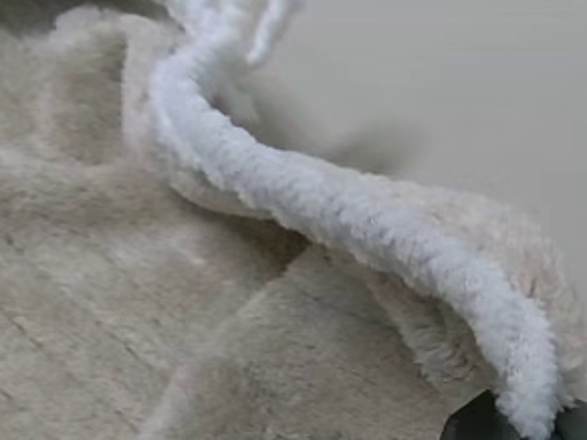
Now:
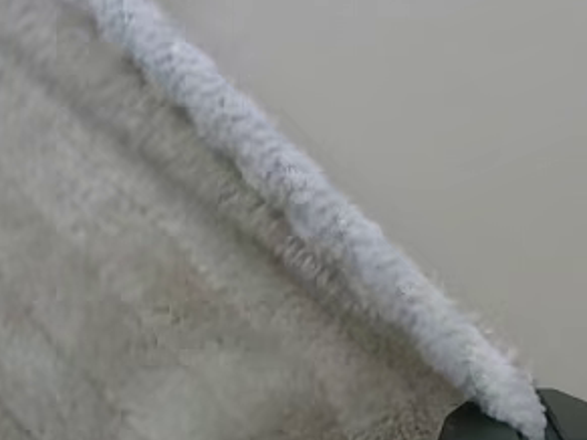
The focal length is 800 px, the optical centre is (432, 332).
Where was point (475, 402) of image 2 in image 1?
on the gripper
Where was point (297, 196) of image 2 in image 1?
moved
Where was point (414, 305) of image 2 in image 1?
moved
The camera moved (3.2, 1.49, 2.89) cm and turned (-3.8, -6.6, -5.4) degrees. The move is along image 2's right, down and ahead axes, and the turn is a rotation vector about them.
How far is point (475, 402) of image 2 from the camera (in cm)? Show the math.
Same point in image 1: it moves with the camera, so can't triangulate
Depth ≈ 8.7 cm
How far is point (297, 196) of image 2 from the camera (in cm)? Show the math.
Same point in image 1: it moved, so can't triangulate
Depth ≈ 10.4 cm
